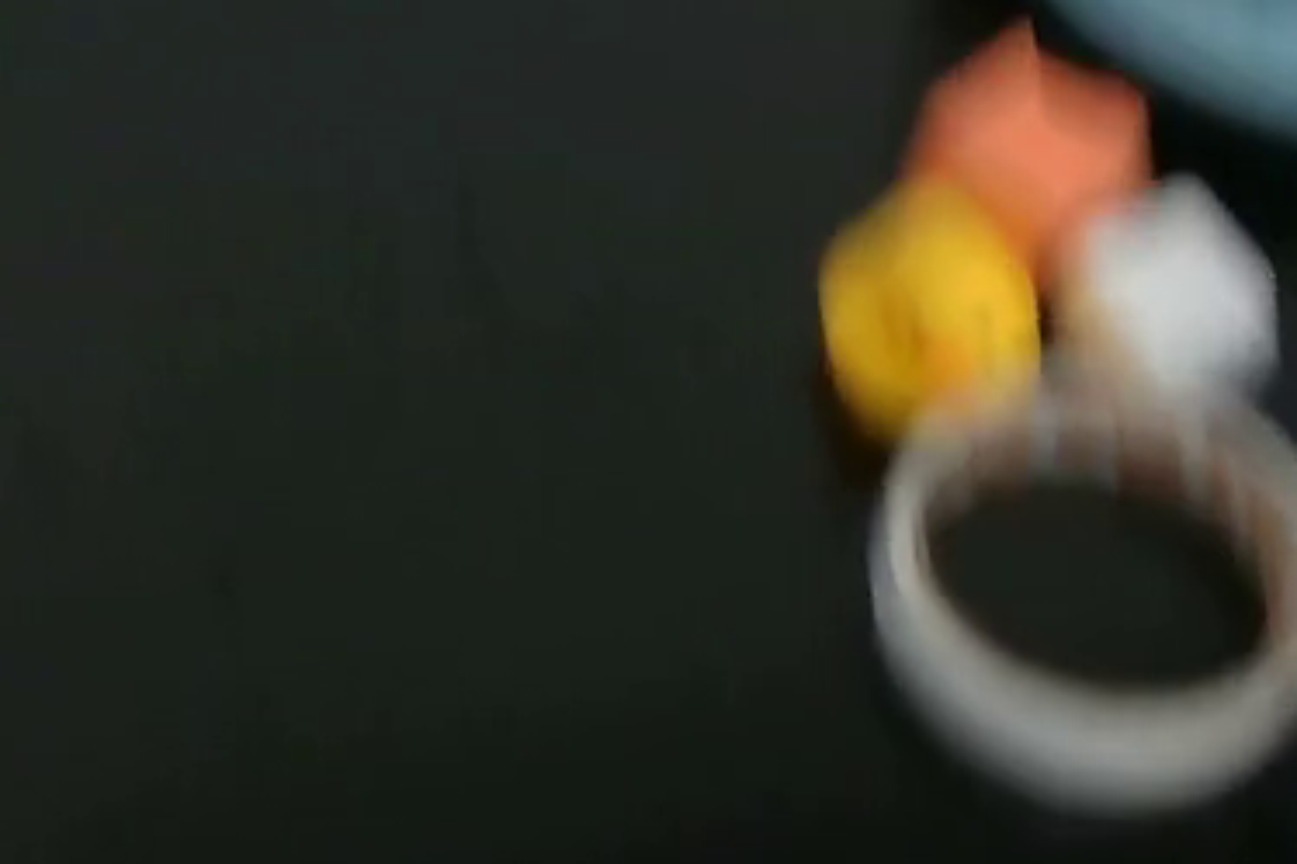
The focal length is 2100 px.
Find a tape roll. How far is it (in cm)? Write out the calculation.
Pixel: (1073, 747)
Endpoints: (1107, 390), (1107, 813)
Apparent span = 813 − 390 = 423 px
Actual span ≈ 9.5 cm
Depth = focal length × actual span / apparent span = 2100 × 9.5 / 423 = 47.2 cm
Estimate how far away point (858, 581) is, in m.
0.465
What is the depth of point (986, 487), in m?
0.475
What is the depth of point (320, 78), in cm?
54.2
